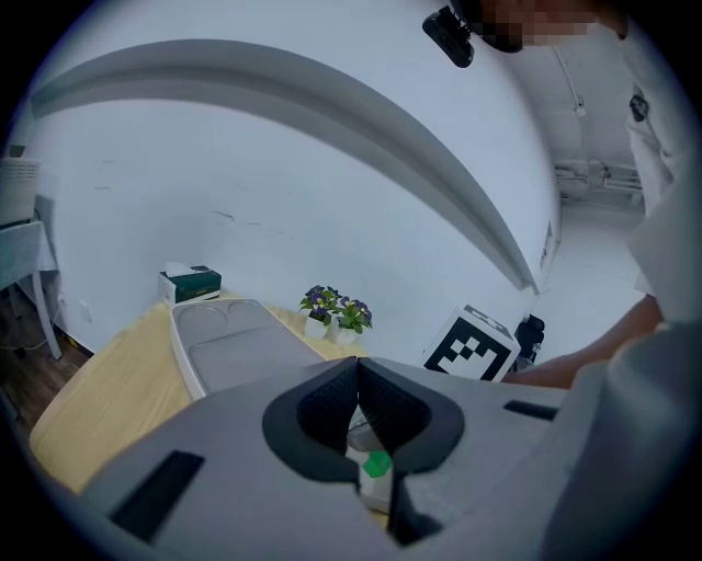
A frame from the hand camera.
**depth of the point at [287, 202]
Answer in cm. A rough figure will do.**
48

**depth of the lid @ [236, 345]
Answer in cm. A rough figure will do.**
22

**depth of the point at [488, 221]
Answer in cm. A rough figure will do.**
80

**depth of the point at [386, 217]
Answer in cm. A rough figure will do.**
61

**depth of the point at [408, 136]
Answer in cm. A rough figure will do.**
46

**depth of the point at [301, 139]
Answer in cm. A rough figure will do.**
42

